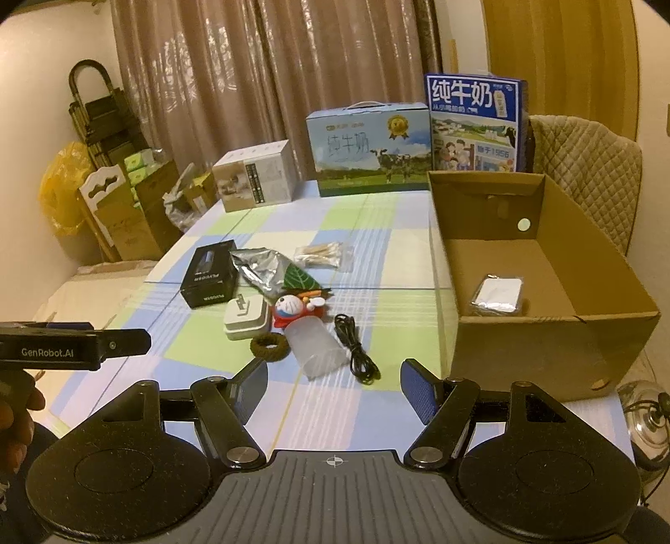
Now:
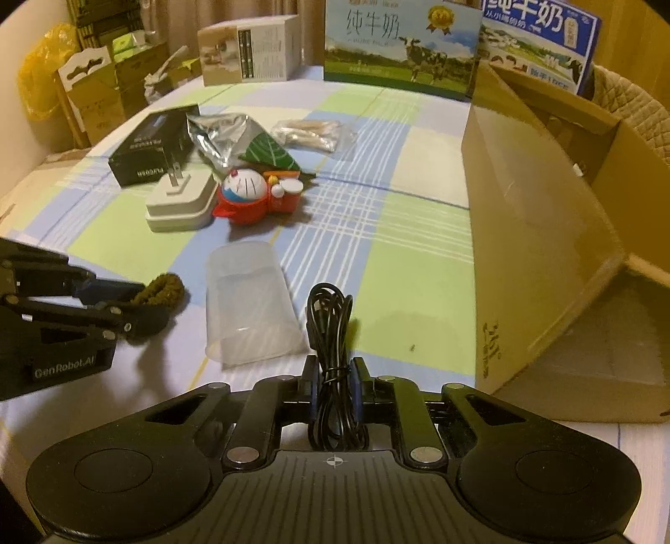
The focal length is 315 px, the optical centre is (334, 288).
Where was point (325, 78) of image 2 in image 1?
[321, 195]
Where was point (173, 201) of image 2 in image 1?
[243, 320]
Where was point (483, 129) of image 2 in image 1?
[432, 234]
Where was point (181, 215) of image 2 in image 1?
[250, 328]
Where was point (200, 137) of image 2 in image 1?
[244, 268]
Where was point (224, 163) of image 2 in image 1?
[267, 288]
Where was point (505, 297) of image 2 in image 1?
[443, 344]
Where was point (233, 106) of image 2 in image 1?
[257, 233]
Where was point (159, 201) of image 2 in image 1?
[233, 320]
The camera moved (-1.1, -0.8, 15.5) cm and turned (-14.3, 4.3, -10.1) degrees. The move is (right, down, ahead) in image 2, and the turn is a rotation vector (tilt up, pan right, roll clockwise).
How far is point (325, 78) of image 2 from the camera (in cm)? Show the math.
In image 1: (321, 195)
Lens distortion: too large to triangulate
Estimated depth ~ 49.1 cm
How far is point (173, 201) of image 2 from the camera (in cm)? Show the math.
In image 1: (243, 320)
Lens distortion: too large to triangulate
Estimated depth ~ 23.0 cm
